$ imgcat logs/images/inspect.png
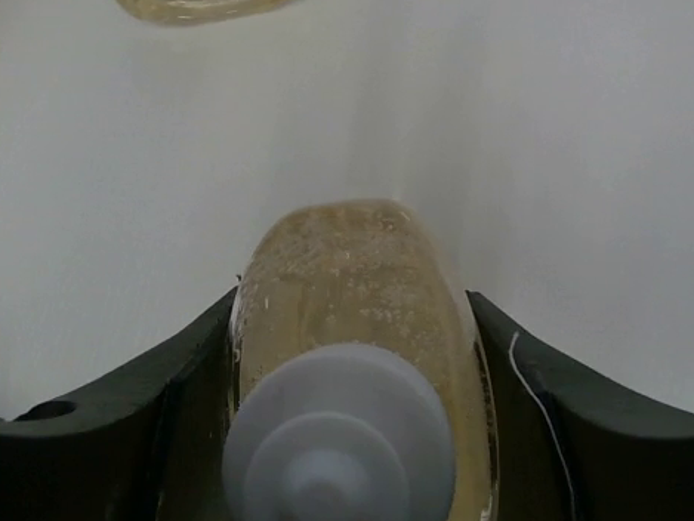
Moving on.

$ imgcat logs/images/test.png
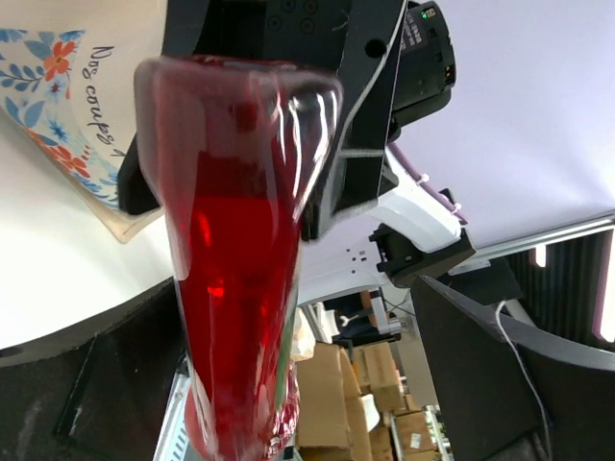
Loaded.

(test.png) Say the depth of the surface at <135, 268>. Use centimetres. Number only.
53.2
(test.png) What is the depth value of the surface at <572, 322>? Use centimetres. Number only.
292.4
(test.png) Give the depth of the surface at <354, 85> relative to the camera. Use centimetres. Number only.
13.6
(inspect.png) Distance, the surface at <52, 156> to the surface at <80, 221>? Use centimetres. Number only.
3.8
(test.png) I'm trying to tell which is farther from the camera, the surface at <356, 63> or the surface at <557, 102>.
surface at <557, 102>
